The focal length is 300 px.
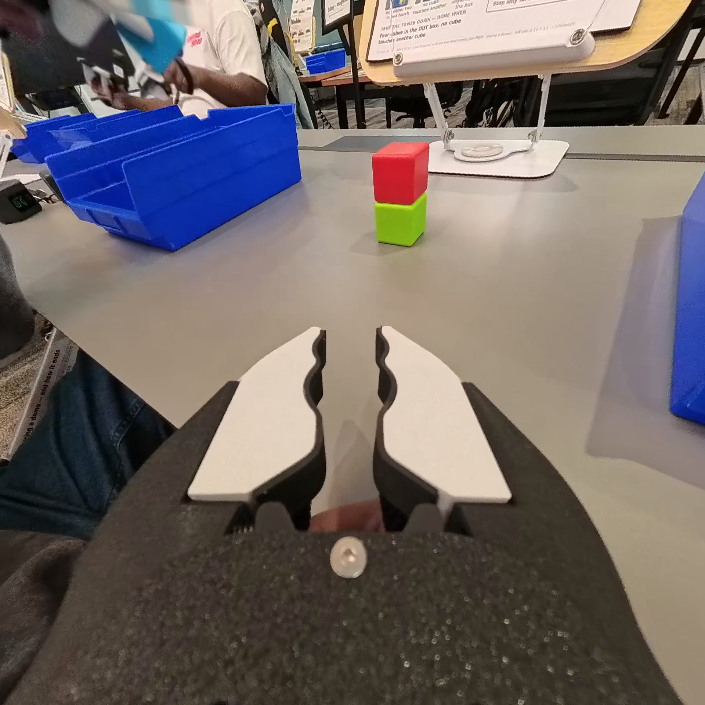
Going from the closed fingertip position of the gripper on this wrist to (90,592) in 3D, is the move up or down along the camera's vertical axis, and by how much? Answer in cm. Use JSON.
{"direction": "down", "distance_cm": 4.9}

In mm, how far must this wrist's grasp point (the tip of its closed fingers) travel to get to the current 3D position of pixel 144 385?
178

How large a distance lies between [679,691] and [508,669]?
0.406ft

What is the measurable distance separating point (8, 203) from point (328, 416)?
0.830m

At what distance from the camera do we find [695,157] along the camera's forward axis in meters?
0.377

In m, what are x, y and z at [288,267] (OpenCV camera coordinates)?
(-0.069, -0.092, 0.318)

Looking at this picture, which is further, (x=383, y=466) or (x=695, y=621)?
(x=695, y=621)

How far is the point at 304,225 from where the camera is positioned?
0.386m

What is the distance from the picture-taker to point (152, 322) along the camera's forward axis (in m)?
0.280

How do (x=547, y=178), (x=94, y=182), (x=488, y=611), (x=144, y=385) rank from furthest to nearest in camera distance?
(x=94, y=182)
(x=547, y=178)
(x=144, y=385)
(x=488, y=611)

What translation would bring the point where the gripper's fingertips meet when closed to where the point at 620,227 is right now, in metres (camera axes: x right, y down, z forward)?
(0.262, -0.112, 0.145)

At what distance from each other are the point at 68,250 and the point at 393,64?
0.519 meters

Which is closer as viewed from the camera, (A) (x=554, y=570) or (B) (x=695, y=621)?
(A) (x=554, y=570)

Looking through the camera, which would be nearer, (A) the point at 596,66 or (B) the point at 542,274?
(B) the point at 542,274

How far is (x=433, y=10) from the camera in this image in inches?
13.75

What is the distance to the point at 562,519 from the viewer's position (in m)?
0.059

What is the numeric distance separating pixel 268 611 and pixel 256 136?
0.513m

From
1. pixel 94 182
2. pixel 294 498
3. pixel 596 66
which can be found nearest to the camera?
pixel 294 498

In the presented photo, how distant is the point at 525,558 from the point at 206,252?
0.414 meters

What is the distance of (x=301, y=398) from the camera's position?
0.087m

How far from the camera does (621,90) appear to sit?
4.072 feet

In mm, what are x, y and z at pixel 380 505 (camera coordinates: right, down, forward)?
(14, 75, 145)

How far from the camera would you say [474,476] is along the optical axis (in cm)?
6.6

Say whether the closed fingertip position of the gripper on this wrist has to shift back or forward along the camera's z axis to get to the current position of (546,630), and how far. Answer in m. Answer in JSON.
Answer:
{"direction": "back", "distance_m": 0.102}

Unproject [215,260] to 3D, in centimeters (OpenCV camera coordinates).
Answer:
(-16.3, -10.9, 35.1)

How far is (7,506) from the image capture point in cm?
27.4

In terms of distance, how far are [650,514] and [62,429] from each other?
18.88 inches
